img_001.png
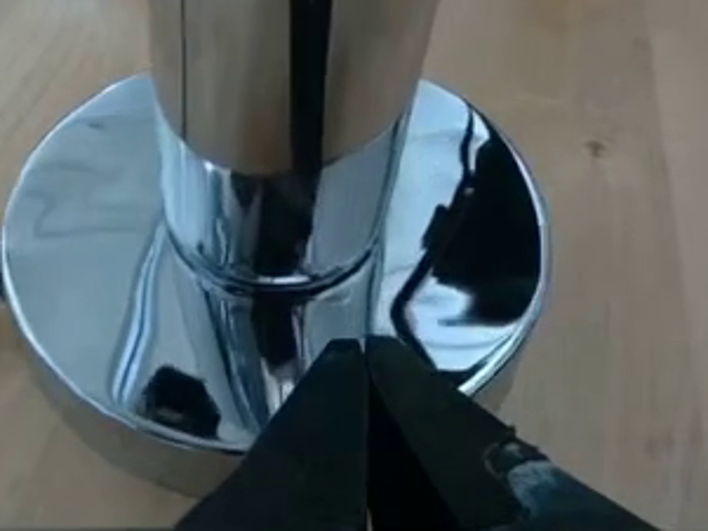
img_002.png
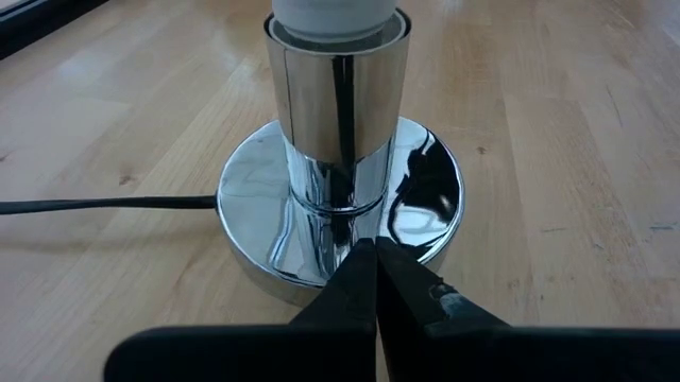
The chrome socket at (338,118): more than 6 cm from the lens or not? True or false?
True
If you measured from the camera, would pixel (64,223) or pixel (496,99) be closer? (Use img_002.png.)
Pixel (64,223)
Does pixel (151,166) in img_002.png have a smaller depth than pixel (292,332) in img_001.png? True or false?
False
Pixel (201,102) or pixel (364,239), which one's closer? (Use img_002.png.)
Pixel (364,239)
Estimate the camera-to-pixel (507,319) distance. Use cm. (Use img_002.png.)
12.3 cm
